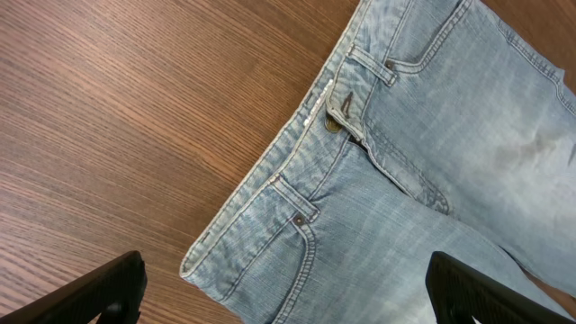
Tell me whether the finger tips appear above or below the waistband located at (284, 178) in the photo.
Below
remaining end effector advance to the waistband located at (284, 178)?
141 mm
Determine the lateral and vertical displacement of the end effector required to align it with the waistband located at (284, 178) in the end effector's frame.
3 mm to the left and 46 mm down
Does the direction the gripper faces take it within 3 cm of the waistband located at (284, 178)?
No
